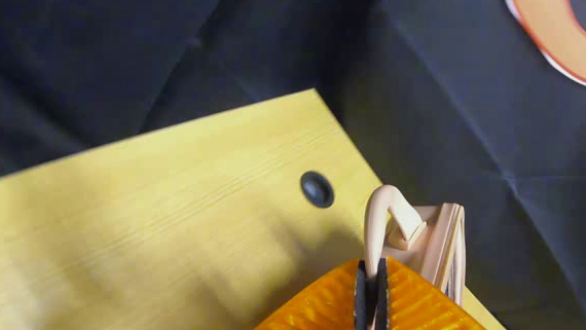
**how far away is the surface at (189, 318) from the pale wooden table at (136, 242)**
About 7.2 centimetres.

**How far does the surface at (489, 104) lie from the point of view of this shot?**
About 34.8 centimetres.

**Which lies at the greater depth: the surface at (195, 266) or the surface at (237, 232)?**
The surface at (237, 232).

